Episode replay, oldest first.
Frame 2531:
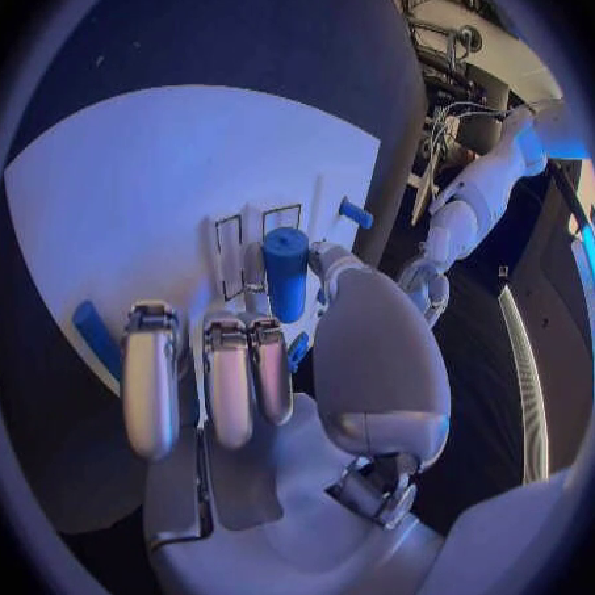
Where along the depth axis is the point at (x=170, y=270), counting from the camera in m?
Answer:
0.099
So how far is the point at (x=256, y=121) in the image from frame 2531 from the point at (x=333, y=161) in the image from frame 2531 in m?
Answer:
0.107
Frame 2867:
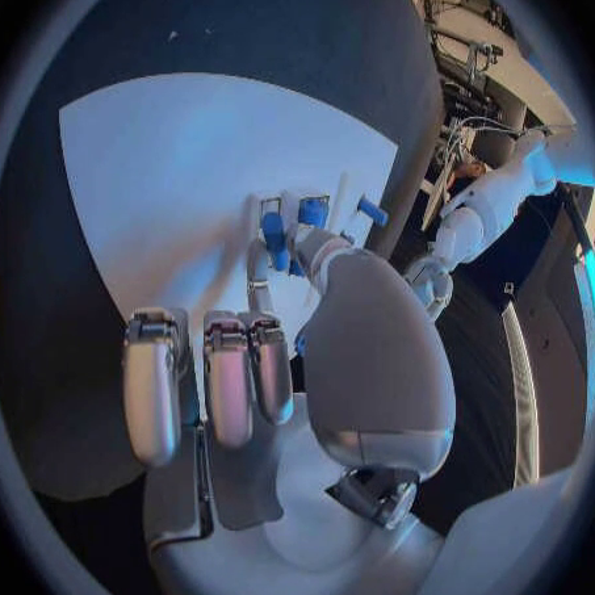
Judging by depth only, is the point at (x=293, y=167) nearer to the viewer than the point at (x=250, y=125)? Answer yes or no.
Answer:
no
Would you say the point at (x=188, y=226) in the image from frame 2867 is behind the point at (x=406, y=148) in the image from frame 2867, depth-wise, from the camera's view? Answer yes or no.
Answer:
no
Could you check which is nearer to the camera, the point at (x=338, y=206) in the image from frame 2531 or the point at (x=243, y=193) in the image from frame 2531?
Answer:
point at (x=243, y=193) in the image from frame 2531
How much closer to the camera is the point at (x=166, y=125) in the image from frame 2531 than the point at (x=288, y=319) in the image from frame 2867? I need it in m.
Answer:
0.226
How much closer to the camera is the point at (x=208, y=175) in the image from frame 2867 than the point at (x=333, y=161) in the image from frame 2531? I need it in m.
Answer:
0.081
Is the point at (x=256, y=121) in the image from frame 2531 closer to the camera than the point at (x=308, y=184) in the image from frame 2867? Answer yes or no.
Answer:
yes
